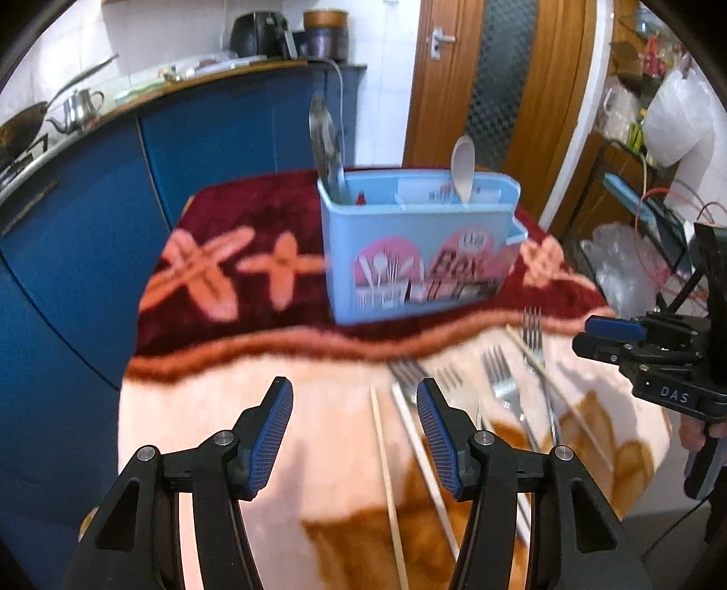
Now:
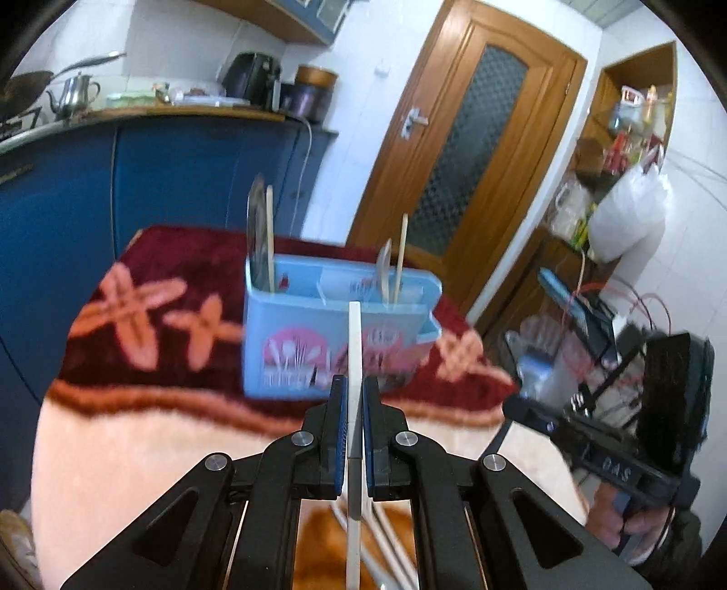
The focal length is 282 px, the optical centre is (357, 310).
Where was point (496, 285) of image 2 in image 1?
[560, 196]
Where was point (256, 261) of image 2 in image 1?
[330, 182]
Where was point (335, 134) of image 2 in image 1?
[363, 67]
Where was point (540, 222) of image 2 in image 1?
[592, 128]
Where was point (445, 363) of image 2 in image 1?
[530, 271]
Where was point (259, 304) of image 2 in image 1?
[344, 217]
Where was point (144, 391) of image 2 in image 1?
[229, 342]
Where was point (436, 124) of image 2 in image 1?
[464, 40]
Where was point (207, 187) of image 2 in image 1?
[248, 143]
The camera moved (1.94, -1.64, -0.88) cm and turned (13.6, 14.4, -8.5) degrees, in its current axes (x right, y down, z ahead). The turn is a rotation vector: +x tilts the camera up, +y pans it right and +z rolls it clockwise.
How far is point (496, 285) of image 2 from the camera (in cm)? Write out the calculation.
Same point in image 1: (560, 196)
Lens distortion: too large to triangulate
Depth ≈ 144.4 cm
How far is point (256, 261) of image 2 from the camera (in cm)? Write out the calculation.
Same point in image 1: (330, 182)
Lens distortion: too large to triangulate
Depth ≈ 20.6 cm
